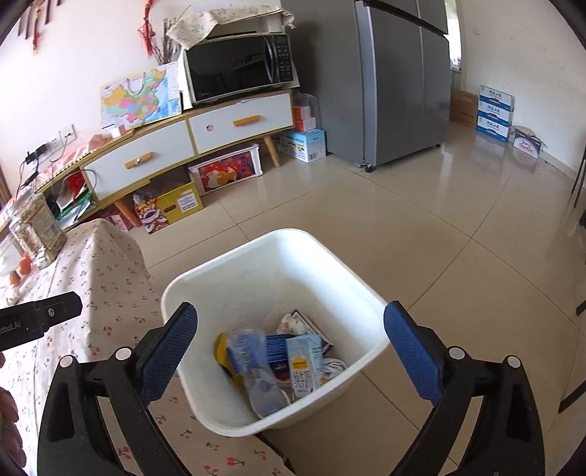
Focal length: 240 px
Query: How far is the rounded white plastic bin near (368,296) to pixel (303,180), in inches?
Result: 33.5 inches.
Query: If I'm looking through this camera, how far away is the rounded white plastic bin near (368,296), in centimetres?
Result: 24.1 centimetres.
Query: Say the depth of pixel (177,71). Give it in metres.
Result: 0.774 metres.
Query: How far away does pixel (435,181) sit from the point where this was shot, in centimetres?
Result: 92.7 centimetres.
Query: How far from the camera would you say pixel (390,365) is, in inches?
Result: 15.7 inches.
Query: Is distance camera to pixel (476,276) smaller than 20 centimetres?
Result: No.
